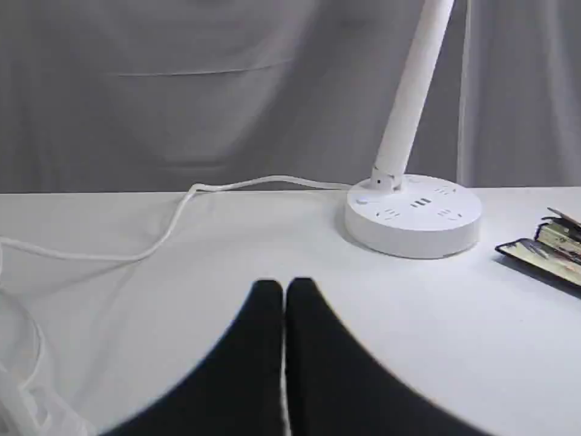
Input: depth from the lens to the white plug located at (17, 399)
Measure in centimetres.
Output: 31.5 cm
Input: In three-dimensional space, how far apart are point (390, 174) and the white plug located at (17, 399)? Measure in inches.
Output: 16.9 in
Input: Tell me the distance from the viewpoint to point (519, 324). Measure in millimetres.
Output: 464 mm
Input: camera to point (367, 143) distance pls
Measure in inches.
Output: 58.9 in
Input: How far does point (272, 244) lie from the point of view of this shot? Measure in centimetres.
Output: 58.8 cm
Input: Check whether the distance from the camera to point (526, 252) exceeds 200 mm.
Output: yes
